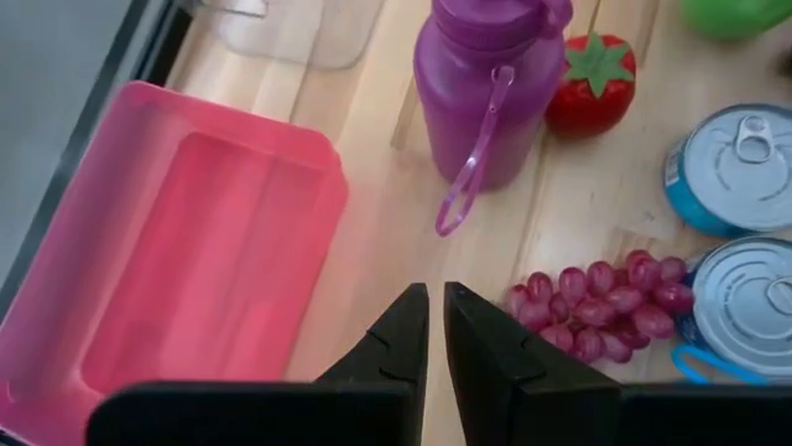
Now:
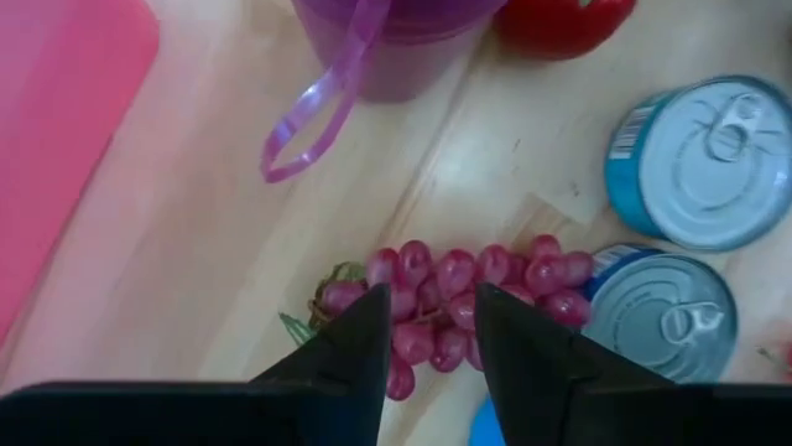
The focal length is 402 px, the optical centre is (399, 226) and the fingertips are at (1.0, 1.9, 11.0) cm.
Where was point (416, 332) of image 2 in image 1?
[556, 336]
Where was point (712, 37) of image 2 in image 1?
[709, 85]
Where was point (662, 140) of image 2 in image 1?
[698, 161]
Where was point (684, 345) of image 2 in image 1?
out of view
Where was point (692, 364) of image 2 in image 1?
out of view
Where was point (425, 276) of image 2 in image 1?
[551, 295]
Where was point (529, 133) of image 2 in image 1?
[597, 186]
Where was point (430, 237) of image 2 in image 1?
[548, 269]
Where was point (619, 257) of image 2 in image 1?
[705, 253]
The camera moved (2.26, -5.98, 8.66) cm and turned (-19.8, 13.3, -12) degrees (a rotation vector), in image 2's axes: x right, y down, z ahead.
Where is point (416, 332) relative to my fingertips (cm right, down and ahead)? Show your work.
Same point in image 1: (556, 336)
Lens distortion: small
With the camera's turn undone = (556, 336) rotated by (19.8, -13.3, 12) degrees = (442, 211)
Parallax in y = 211 - 332 = -121 px
Pixels from centre = 211 - 226 = -15 px
Depth = (focal length × move down - pixels from centre × move ahead) / parallax = (402 × (-5.98) - (-15) × 8.66) / (-121) = (-2403.96 - (-129.9)) / (-121) = -2274.06 / (-121) = 18.8 cm
Right of the camera = (x - centre x) × depth / focal length = (416 - 399) × 18.8 / 402 = 0.8 cm
Down from the camera = (y - centre y) × depth / focal length = (332 - 226) × 18.8 / 402 = 5.0 cm
From the fingertips = (right, down, depth) - fingertips = (0.8, 5.0, 18.8) - (1.0, 1.9, 11.0) = (-0.2, 3.1, 7.8) cm
Is that point where the fingertips would close? no
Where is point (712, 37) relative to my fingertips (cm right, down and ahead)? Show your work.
Same point in image 1: (709, 85)
Lens distortion: small
With the camera's turn undone = (709, 85) rotated by (19.8, -13.3, 12) degrees = (651, 5)
Parallax in x = 651 - 712 = -61 px
Pixels from centre = 651 - 399 = 252 px
Depth = (focal length × move right - pixels from centre × move ahead) / parallax = (402 × 2.26 - 252 × 8.66) / (-61) = (908.52 - 2182.32) / (-61) = -1273.8 / (-61) = 20.9 cm
Right of the camera ≈ 16.5 cm
Down from the camera ≈ -9.9 cm
From the fingertips = (right, down, depth) - fingertips = (16.5, -9.9, 20.9) - (1.0, 1.9, 11.0) = (15.5, -11.8, 9.9) cm
Is that point where the fingertips would close? no
